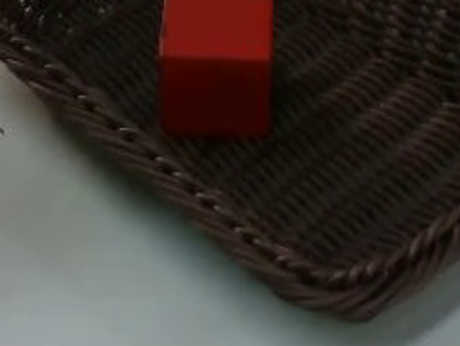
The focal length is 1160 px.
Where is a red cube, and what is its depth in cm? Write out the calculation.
Position in the image: (216, 41)
Endpoints: (161, 58), (270, 58)
Span in the image = 270 - 161 = 109 px
Physical span ≈ 4.6 cm
Depth = focal length · physical span / span in the image = 1160 · 4.6 / 109 = 49.0 cm
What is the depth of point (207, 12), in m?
0.508
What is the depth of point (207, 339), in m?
0.472
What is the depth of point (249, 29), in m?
0.499
